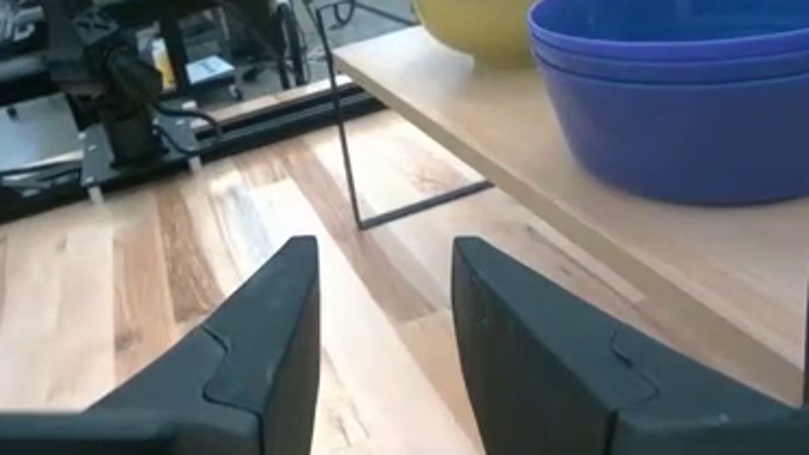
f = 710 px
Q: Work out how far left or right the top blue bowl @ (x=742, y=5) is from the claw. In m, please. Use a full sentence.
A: With respect to the gripper tips, the lateral displacement of the top blue bowl @ (x=742, y=5) is 0.157 meters to the right.
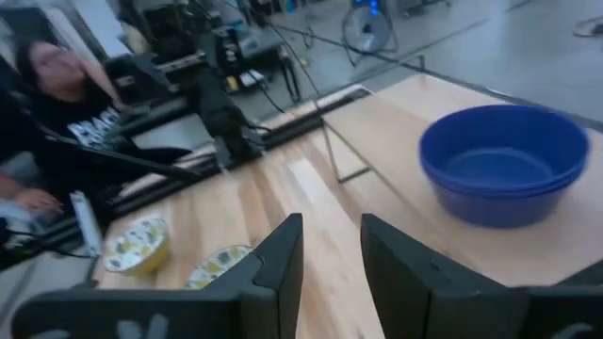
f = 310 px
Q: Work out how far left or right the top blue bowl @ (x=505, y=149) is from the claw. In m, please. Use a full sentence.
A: With respect to the gripper tips, the lateral displacement of the top blue bowl @ (x=505, y=149) is 0.187 meters to the right.
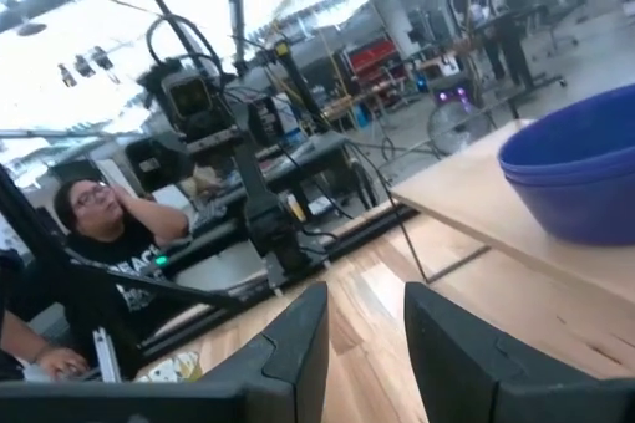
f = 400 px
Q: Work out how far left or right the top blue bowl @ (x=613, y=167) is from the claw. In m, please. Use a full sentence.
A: With respect to the gripper tips, the lateral displacement of the top blue bowl @ (x=613, y=167) is 0.124 meters to the right.
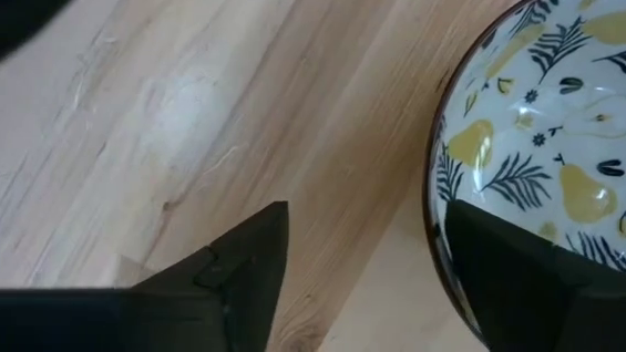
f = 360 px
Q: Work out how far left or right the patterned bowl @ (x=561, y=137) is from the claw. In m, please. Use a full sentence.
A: With respect to the gripper tips, the lateral displacement of the patterned bowl @ (x=561, y=137) is 0.082 meters to the right.
